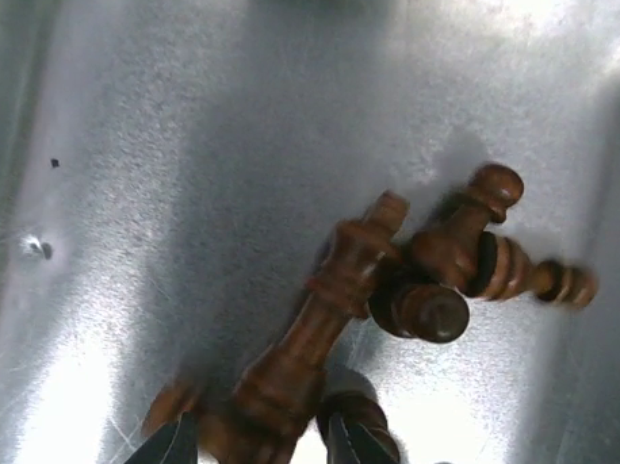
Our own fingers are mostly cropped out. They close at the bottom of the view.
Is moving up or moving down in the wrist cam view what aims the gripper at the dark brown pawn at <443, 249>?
up
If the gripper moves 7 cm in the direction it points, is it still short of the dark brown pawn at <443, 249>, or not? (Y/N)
N
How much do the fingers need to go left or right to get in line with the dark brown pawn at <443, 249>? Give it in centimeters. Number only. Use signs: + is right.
3.7
